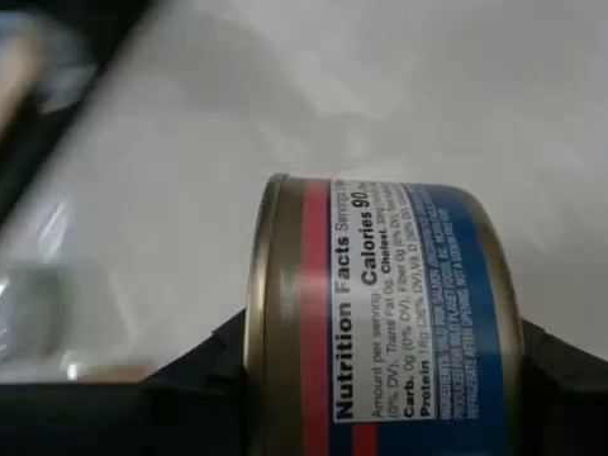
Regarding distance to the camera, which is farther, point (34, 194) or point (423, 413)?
point (34, 194)

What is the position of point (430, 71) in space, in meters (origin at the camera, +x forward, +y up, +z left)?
(0.184, 0.071, -0.058)

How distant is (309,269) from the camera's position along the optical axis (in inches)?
2.60

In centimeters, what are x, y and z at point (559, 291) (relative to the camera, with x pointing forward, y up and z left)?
(14.7, -2.4, -9.5)

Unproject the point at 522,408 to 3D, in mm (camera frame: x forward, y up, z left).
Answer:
(60, -27, -33)

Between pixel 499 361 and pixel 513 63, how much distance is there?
0.485 ft

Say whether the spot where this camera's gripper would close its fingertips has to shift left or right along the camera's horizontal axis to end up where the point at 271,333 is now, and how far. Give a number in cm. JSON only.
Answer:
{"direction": "left", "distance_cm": 2.0}

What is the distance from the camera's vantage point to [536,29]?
16.1cm

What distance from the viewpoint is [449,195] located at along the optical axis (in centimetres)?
8.2

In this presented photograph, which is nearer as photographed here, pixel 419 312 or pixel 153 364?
pixel 419 312

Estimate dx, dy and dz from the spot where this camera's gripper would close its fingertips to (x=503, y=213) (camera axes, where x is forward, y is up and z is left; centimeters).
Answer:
(5.2, 2.6, -6.5)

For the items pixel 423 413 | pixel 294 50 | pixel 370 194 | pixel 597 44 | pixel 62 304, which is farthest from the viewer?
pixel 62 304

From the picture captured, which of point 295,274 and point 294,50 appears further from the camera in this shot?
point 294,50

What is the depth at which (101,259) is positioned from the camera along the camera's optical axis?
30.9 centimetres

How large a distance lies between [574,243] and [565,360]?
10.4cm

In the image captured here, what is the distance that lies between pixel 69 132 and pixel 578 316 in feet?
1.255

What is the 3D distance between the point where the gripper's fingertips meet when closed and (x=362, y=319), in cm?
4.7

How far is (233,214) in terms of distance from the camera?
0.792ft

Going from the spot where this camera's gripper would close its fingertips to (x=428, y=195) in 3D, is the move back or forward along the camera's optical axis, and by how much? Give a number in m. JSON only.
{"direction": "back", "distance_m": 0.028}

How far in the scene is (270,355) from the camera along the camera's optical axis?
6.1 cm

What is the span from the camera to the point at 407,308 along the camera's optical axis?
0.064m

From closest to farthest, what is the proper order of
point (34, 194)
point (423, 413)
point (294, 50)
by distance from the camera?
point (423, 413)
point (294, 50)
point (34, 194)

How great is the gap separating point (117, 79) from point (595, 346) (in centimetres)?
34.7

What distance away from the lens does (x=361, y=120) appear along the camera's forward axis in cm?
20.1

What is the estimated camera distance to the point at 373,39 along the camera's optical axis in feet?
0.665

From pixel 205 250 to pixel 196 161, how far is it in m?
0.057

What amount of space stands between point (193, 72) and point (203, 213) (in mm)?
96
